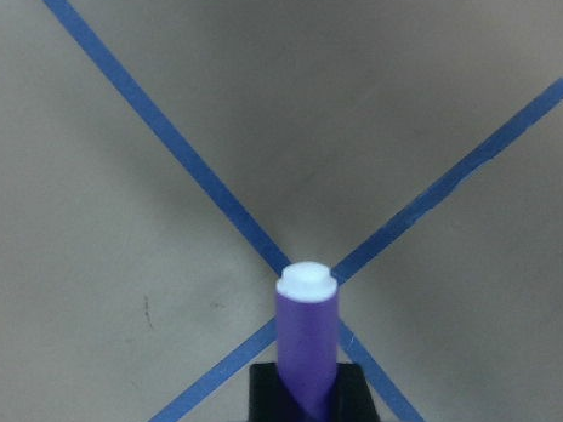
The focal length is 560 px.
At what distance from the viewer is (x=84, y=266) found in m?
0.293

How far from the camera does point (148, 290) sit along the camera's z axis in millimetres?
296

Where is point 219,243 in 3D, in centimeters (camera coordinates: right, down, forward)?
(-3.3, 1.7, 29.6)

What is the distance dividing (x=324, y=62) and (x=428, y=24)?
0.190 feet

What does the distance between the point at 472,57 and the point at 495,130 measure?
40mm

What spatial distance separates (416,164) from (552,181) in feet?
0.239

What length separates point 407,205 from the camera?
300mm

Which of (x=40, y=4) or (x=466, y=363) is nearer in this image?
(x=40, y=4)

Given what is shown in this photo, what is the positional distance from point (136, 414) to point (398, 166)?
191mm

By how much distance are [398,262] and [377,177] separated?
4.6 centimetres

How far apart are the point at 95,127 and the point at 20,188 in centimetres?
5.1

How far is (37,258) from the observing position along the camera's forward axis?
0.292 metres

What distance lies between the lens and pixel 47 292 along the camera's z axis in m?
0.293

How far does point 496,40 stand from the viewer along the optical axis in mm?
297

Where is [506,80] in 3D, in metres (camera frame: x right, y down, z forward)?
(0.118, -0.069, 0.299)

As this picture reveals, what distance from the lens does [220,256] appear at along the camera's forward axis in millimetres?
297

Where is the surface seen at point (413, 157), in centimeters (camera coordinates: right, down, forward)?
(6.9, -2.9, 29.9)

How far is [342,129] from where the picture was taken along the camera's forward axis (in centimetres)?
29.6

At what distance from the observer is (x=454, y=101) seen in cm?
29.8
